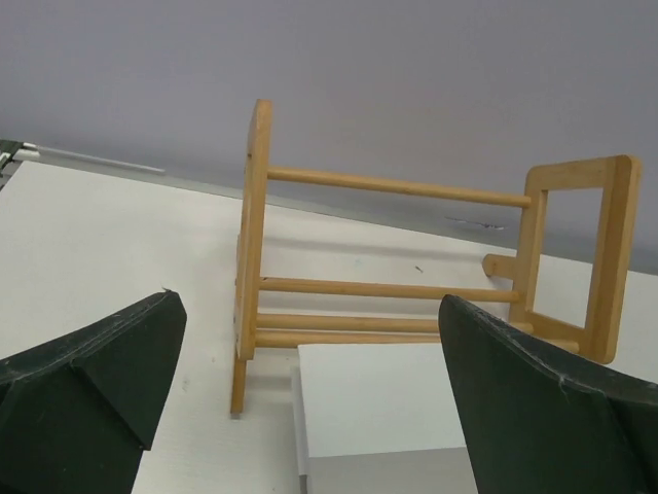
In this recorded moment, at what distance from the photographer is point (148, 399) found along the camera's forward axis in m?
0.120

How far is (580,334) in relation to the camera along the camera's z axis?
1.453 ft

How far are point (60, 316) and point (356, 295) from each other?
1.047ft

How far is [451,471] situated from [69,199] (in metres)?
0.513

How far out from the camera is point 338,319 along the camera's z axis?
46.7 centimetres

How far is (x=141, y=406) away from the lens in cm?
11.5

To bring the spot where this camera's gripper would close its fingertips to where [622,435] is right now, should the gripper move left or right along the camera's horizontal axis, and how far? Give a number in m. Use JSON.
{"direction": "right", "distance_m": 0.044}

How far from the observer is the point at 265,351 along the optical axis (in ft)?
1.535

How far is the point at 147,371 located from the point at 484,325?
0.291 feet

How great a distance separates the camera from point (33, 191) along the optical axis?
53.5cm

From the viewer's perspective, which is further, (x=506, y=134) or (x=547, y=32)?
(x=506, y=134)

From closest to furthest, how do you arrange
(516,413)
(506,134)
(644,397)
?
(644,397)
(516,413)
(506,134)

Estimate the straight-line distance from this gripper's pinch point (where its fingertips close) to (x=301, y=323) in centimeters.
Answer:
31.7

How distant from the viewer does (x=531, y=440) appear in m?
0.082

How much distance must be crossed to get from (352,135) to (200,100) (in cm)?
19.0

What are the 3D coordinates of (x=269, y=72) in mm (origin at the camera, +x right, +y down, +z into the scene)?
(-68, -199, 509)

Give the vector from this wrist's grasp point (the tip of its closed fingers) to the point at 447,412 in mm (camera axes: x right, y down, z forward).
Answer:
(98, 109, 194)

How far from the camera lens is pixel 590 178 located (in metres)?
0.451

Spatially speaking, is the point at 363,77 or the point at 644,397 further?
the point at 363,77

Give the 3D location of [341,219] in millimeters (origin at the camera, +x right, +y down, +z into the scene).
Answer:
(18, -38, 629)

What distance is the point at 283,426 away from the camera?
421 millimetres

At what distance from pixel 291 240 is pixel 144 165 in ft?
0.756

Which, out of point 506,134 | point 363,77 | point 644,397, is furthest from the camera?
point 506,134

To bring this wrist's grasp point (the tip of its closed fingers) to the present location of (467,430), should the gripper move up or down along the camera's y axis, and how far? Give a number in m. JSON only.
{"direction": "down", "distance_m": 0.031}

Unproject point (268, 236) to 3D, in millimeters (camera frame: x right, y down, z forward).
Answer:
(-78, -14, 579)

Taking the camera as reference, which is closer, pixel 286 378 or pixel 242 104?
pixel 286 378

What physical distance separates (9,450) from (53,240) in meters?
0.504
